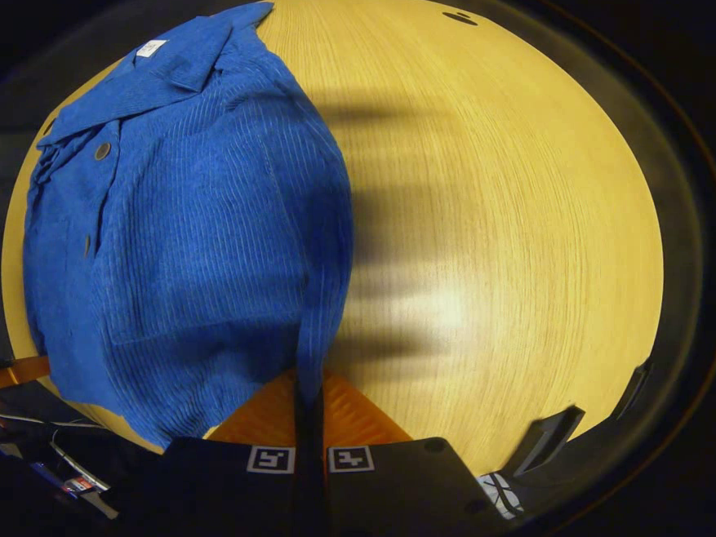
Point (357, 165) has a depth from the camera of 0.148 metres.
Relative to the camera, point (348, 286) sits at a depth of 0.141 metres.
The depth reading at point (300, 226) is 0.144 metres.
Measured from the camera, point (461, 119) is 0.148 metres away.
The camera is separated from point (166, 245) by 0.139 metres.
